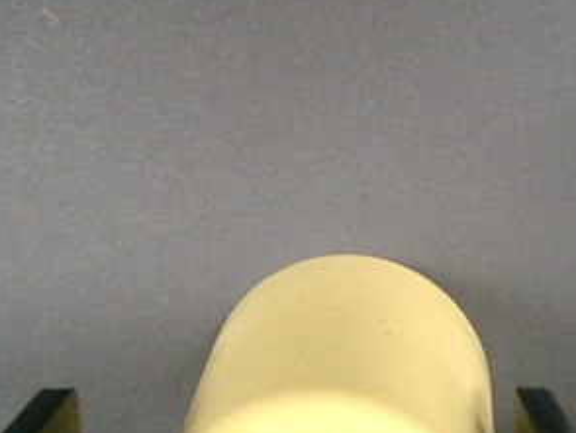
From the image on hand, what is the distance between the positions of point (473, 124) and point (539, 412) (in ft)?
0.270

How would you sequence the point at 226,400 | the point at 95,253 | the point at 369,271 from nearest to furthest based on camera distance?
the point at 226,400, the point at 369,271, the point at 95,253

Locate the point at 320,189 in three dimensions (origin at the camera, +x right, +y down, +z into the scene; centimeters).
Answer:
(0.9, -0.8, 20.2)

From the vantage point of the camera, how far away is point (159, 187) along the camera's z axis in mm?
206

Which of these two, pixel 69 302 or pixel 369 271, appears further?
pixel 69 302

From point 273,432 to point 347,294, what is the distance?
5.1cm

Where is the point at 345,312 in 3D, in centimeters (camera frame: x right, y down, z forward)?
(1.2, 2.0, 16.3)

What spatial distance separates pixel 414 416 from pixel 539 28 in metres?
0.113

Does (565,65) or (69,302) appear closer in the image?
(565,65)

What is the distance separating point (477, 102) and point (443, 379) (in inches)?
3.15

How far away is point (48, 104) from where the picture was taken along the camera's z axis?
0.677ft

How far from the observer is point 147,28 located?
0.660 ft

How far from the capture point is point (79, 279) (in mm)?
211

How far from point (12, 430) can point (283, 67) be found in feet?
0.354

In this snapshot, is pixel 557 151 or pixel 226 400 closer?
pixel 226 400

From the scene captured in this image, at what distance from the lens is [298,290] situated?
0.181m

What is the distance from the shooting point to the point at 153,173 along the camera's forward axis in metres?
0.206

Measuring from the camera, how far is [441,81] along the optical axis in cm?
19.5

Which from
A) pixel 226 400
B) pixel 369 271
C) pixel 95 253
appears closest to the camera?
pixel 226 400

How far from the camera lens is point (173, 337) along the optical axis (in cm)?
21.0

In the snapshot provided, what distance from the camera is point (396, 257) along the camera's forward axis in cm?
20.2

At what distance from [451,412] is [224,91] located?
105 mm

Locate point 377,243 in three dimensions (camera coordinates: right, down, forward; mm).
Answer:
(24, 7, 202)
